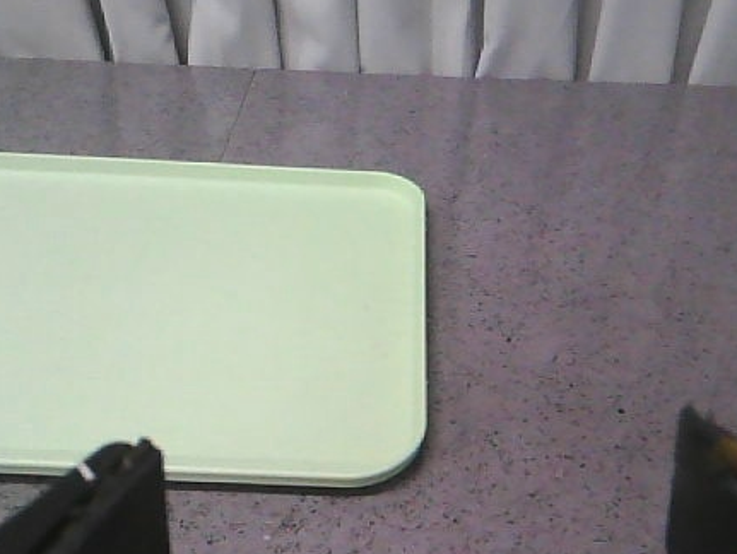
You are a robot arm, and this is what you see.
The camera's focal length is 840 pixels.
1. How much distance separates the camera from the surface at <147, 457>? Report lengths in inches. Roughly is fine. Digits only.
4
2. Give the range difference of the surface at <2, 209> relative to the surface at <4, 335>. Report lengths in inches. Roughly is fine. Digits only.
4
3. How far does the surface at <375, 141> lie from the point of view of this shot? Report lengths in inches. Roughly is fine. Digits only.
25
4. For this image, determine the depth of the surface at <380, 188>. Report lengths in inches. Roughly is fine. Digits only.
22
5. Depth estimate for the surface at <732, 0>, please. Report lengths in inches. Roughly is fine. Digits only.
27
6. Give me the range from the camera to the surface at <194, 26>. Report lengths in inches. Roughly is fine. Digits only.
29
7. what is distance between the surface at <147, 457> and the surface at <380, 188>
Report lengths in inches. Roughly is fine. Digits only.
18
